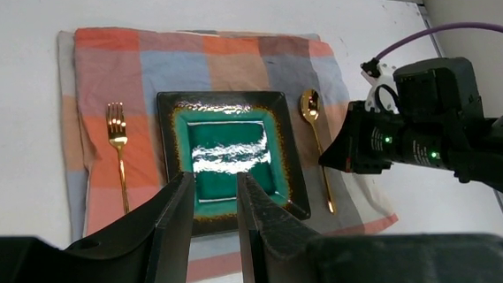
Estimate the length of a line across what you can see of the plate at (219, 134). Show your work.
Real size: about 20.3 cm
Opposite edges: (166, 166), (295, 145)
Apparent size = sqrt((295 - 166)^2 + (166 - 145)^2) = 131 px
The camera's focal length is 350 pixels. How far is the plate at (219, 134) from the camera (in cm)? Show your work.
Distance from the camera = focal length * real size / apparent size = 350 * 20.3 / 131 = 54.2 cm
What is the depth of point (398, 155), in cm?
41.8
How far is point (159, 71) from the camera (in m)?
0.515
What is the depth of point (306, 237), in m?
0.078
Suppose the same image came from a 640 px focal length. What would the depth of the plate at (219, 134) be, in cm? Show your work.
Distance from the camera = focal length * real size / apparent size = 640 * 20.3 / 131 = 99.2 cm
